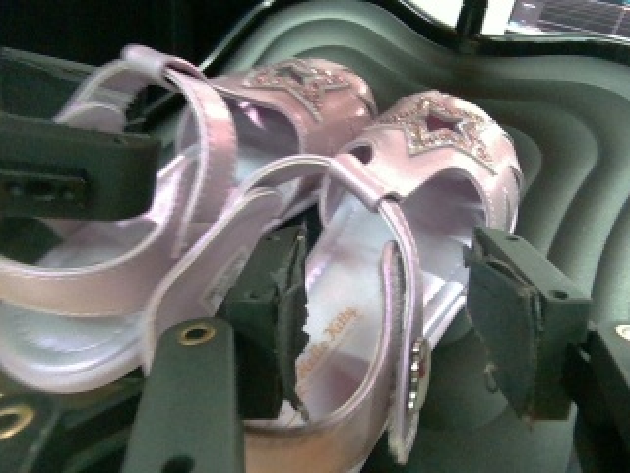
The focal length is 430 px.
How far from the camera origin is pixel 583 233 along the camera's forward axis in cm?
16.7

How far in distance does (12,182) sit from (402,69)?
20.3 centimetres

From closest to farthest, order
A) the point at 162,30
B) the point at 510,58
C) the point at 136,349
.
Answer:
1. the point at 136,349
2. the point at 510,58
3. the point at 162,30

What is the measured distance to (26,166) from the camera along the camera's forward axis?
0.344 ft

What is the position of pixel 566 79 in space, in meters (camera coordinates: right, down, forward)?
(0.135, -0.084, 0.218)

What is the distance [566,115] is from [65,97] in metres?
0.216

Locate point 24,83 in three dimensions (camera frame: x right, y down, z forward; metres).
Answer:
(-0.090, -0.048, 0.140)

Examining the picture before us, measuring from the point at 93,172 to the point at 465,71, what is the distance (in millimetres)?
203

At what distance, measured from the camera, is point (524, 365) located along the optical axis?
72 mm

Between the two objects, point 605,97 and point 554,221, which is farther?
point 605,97

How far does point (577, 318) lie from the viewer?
0.067 metres

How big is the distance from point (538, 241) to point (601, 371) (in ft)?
0.394

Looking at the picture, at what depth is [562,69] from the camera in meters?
0.222

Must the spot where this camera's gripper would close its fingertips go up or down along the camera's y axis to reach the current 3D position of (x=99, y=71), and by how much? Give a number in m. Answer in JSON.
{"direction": "up", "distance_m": 0.061}

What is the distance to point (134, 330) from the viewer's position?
125mm

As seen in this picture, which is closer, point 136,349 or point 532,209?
point 136,349

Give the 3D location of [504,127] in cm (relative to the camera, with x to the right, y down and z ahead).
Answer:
(9.6, -5.5, 20.7)

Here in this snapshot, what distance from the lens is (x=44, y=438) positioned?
0.055 m

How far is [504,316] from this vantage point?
0.256 ft

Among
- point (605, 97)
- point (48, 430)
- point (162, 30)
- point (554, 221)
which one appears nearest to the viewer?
point (48, 430)

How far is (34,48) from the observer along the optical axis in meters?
1.079

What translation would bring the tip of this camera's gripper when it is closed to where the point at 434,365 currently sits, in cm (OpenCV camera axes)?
(2.3, 3.9, 3.6)

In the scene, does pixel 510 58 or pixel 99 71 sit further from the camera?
pixel 510 58

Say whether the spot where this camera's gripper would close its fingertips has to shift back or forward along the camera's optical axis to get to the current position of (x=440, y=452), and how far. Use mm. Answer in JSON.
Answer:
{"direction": "forward", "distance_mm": 20}

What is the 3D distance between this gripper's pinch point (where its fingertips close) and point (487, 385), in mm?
66

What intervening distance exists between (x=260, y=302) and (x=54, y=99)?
0.119 m

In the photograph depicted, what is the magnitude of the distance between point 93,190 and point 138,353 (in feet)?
0.152
